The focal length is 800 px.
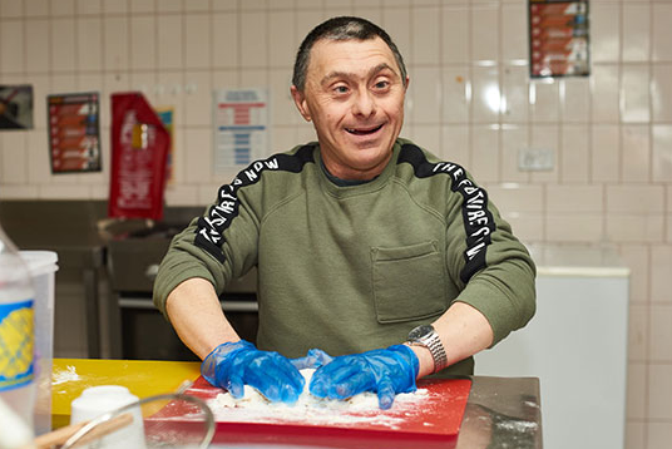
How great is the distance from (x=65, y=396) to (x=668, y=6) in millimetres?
2580

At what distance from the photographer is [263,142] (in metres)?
3.10

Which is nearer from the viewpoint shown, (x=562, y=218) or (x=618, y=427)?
(x=618, y=427)

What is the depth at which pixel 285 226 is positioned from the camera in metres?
1.63

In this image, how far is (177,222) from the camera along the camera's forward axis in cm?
313

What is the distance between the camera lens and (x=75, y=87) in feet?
10.5

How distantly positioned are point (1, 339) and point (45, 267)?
219 mm

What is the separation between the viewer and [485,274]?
139 cm

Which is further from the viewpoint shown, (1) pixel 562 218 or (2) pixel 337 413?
(1) pixel 562 218

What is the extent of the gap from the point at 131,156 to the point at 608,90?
184 centimetres

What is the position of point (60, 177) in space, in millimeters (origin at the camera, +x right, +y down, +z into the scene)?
(-1122, -192, 3256)

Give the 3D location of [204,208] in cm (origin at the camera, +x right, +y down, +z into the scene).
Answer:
(-51, -6, 310)

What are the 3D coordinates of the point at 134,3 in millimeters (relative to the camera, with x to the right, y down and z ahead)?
(-798, -878, 3165)

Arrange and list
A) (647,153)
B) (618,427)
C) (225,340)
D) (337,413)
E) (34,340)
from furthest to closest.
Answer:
(647,153) > (618,427) > (225,340) > (337,413) > (34,340)

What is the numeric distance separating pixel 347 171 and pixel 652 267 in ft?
5.75

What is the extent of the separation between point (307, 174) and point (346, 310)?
0.31m

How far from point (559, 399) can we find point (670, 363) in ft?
2.43

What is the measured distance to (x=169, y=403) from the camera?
43.3 inches

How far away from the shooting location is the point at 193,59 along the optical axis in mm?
3134

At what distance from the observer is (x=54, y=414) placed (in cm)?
108

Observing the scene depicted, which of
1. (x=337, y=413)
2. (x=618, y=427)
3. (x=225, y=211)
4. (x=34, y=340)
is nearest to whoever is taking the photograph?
(x=34, y=340)

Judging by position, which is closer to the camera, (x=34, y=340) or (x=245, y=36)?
(x=34, y=340)

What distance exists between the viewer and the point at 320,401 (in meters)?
1.12
